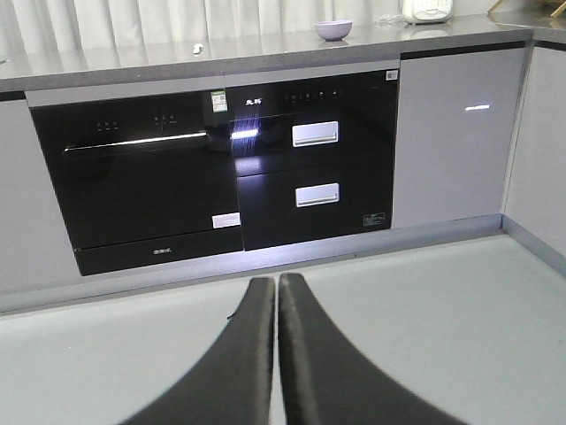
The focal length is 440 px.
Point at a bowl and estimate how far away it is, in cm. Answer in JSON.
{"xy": [331, 30], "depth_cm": 146.9}
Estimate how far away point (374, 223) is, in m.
1.698
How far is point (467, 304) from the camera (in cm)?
144.9
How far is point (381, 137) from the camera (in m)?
1.544
